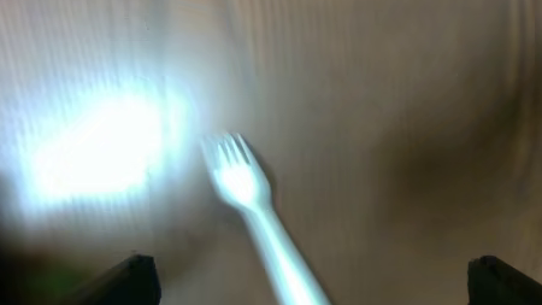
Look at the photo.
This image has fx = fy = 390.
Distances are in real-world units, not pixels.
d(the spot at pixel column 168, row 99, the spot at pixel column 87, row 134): 6 cm.
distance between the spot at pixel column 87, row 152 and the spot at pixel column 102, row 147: 1 cm.
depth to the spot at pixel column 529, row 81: 26 cm.
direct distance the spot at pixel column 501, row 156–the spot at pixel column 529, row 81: 6 cm.
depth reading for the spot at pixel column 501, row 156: 27 cm.
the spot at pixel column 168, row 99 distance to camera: 27 cm.
